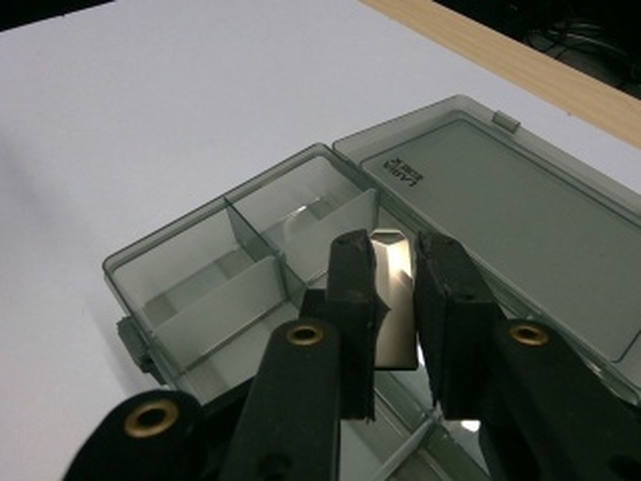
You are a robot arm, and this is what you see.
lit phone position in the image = no lit phone in view
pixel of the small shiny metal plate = 393,291
